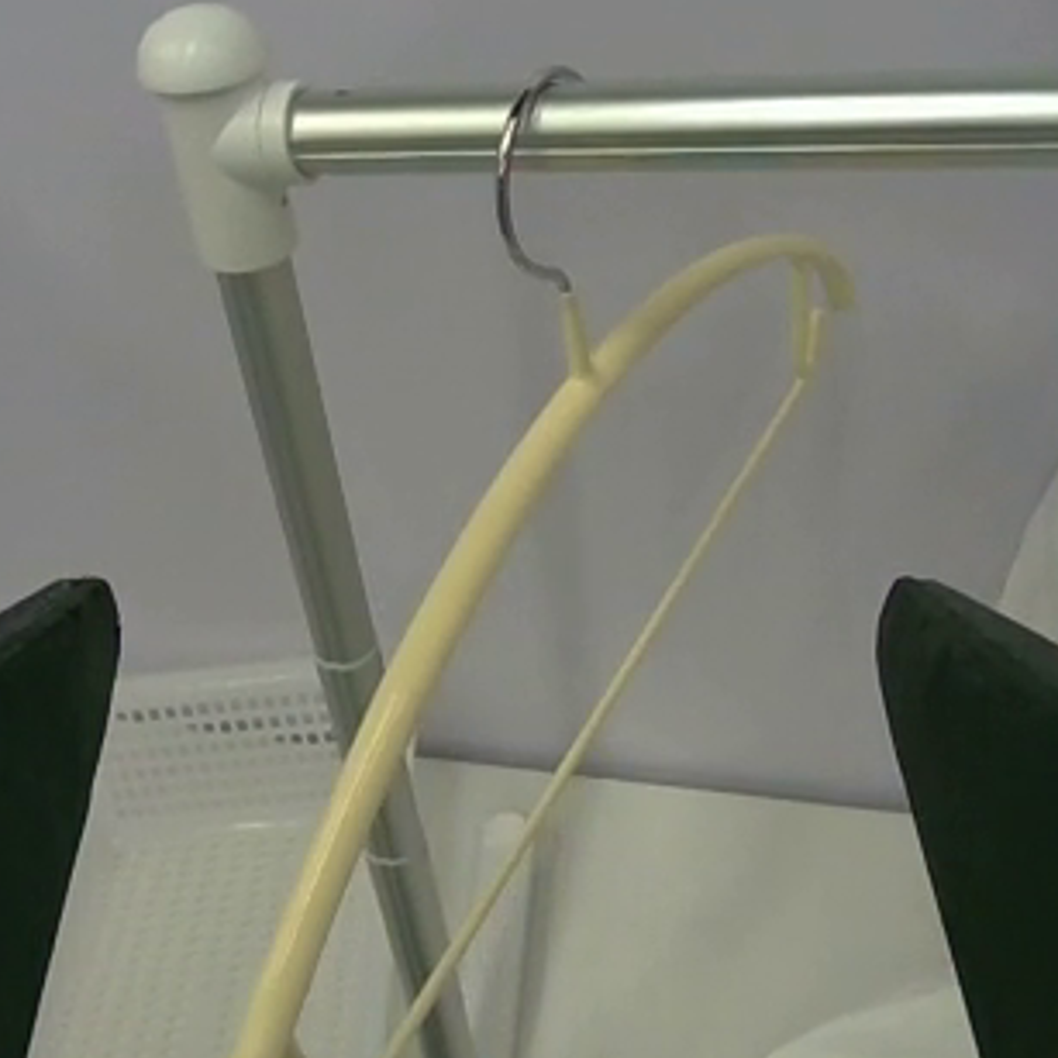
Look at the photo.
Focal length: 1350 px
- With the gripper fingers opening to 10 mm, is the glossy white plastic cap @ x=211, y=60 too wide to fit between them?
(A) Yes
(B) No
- A
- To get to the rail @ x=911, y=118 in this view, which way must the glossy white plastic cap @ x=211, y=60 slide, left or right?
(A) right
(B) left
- A
